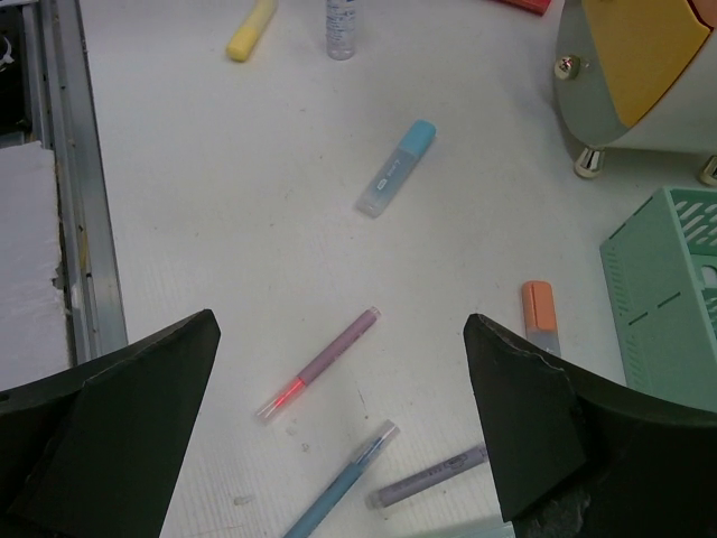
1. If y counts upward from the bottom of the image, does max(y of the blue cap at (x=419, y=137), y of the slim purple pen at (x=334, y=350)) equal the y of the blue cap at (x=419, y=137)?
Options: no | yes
yes
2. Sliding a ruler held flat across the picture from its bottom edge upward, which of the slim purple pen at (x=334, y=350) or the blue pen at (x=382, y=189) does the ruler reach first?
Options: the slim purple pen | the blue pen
the slim purple pen
